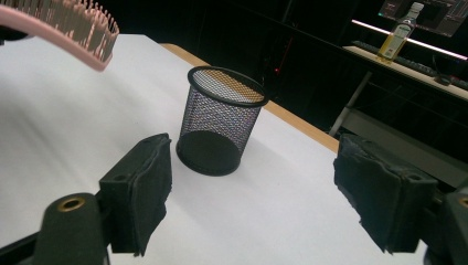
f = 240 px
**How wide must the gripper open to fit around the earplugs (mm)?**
I can't spot any earplugs.

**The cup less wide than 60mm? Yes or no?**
no

